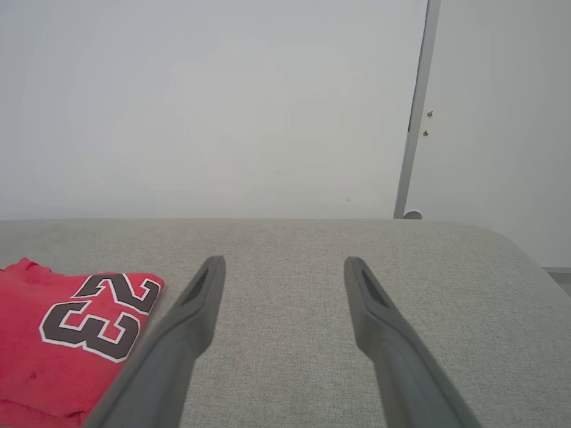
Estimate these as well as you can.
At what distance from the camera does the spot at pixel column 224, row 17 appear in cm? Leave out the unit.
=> 49.7
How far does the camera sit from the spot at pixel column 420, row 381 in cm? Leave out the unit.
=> 6.3
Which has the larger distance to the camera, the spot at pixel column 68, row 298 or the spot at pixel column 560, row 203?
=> spot at pixel column 560, row 203
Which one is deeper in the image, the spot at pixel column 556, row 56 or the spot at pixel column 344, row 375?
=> spot at pixel column 556, row 56
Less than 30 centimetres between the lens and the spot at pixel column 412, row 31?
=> No
